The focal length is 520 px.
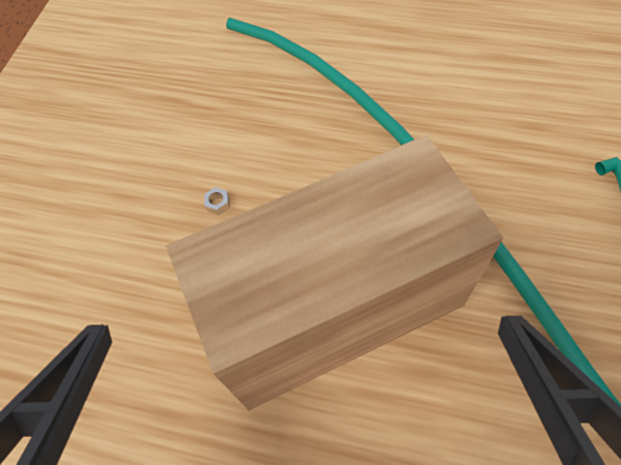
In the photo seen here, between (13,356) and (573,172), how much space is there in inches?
9.14

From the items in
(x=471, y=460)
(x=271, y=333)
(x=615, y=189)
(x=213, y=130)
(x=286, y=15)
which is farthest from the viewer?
(x=286, y=15)

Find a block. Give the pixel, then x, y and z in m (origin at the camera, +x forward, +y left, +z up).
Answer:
[333, 270], at (0.143, -0.006, -0.010)

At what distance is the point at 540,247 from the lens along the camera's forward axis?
7.94 inches

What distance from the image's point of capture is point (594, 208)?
20.8 centimetres

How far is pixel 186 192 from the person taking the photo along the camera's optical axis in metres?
0.22

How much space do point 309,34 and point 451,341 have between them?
16.8cm

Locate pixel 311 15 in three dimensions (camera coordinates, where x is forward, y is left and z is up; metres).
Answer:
(0.271, -0.001, 0.113)

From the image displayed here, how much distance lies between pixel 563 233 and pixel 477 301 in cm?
4.6

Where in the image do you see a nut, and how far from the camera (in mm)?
(212,197), 219 mm

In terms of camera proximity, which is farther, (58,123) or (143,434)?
(58,123)

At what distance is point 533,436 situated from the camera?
0.17 metres

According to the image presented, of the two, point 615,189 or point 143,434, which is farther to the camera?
point 615,189

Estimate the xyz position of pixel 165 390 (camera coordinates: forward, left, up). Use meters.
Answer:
(0.184, 0.051, -0.056)

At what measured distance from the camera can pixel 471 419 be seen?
0.570 ft

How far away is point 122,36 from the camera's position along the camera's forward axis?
273 mm

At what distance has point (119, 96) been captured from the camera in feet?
0.83

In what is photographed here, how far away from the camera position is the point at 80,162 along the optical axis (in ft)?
0.77

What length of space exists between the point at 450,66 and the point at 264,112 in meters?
0.09
